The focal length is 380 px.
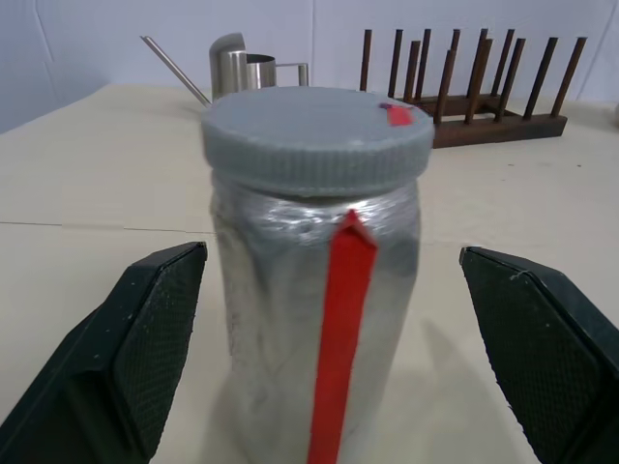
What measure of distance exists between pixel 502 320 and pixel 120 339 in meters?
0.075

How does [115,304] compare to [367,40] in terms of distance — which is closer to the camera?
[115,304]

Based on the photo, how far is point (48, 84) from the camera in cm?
60.6

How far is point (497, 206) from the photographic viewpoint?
26.7cm

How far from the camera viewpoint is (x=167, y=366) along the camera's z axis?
0.076 m

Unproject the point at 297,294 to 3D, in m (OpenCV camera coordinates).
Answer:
(-0.002, 0.012, 0.073)

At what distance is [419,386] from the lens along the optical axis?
132mm

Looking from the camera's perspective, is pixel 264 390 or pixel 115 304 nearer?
pixel 115 304

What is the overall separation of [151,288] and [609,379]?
7.7cm

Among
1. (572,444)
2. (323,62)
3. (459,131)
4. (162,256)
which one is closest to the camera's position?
(572,444)

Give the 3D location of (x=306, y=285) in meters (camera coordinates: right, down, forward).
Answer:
(0.000, 0.010, 0.072)

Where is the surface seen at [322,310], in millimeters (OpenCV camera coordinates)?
(3, 15, 74)

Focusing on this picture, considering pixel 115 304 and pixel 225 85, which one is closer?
pixel 115 304

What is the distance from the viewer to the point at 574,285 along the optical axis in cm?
7.2

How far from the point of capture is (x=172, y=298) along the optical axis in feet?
0.258

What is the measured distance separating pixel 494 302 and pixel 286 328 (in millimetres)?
47

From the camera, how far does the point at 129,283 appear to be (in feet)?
0.233

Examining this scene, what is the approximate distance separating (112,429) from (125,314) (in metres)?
0.019

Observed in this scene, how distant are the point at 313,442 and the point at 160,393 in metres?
0.041

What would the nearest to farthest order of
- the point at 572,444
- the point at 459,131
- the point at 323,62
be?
1. the point at 572,444
2. the point at 459,131
3. the point at 323,62

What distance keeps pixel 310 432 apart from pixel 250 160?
66 mm

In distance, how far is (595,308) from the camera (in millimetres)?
67

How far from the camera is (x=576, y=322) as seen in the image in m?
0.063
